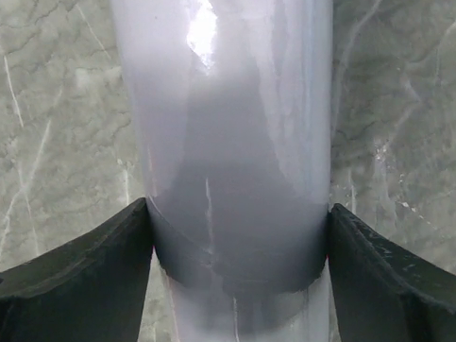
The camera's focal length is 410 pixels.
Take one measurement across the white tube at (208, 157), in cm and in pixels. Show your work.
Actual span ≈ 5.3 cm
Edges: (141, 157), (329, 157)
Apparent span = 329 − 141 = 188 px
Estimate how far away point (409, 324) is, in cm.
6.9
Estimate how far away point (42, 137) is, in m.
0.19
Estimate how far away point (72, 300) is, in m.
0.08
